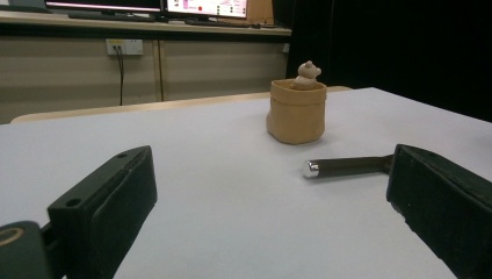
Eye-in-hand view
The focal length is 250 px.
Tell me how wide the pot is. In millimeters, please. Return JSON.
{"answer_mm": 75}
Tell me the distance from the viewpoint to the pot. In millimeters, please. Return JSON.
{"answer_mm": 327}
